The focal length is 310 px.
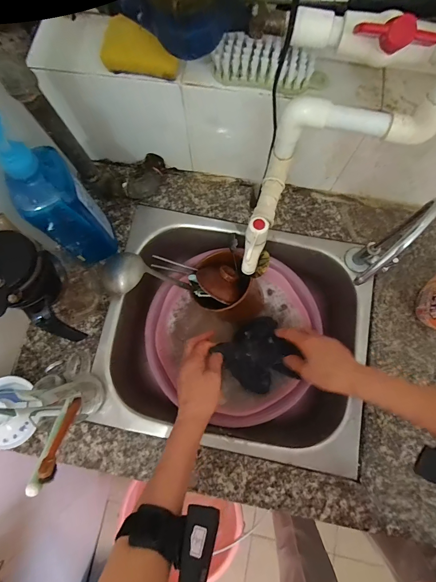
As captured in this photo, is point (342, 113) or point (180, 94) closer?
point (342, 113)

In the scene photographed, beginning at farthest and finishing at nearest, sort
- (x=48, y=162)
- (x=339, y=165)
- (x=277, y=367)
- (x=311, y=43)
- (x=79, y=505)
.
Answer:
(x=79, y=505)
(x=277, y=367)
(x=339, y=165)
(x=48, y=162)
(x=311, y=43)

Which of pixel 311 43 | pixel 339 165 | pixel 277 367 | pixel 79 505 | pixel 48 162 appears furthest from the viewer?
pixel 79 505

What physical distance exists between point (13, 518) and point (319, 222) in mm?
755

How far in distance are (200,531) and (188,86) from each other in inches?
20.29

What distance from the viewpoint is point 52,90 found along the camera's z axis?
1.415 ft

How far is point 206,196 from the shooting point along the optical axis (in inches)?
21.79

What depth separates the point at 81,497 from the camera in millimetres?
1033

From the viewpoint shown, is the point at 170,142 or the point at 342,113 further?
the point at 170,142

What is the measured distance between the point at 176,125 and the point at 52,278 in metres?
0.289

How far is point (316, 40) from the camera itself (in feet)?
1.036

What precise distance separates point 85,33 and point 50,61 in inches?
2.44

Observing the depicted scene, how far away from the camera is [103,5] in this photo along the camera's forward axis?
325 mm

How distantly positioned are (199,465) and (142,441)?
0.092 metres

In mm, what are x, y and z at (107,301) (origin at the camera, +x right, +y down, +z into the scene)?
(-186, 18, 517)

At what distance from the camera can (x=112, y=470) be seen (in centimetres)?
45.4

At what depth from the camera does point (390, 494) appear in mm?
440

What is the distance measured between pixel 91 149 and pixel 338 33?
411mm

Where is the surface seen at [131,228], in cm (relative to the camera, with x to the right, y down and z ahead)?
(-15.2, -11.0, 54.1)

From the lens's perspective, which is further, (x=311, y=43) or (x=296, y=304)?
(x=296, y=304)

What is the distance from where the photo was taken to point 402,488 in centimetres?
44.0

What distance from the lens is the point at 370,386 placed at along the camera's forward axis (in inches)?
15.22

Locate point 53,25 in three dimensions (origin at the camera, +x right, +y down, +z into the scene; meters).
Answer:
(-0.215, -0.348, 0.404)
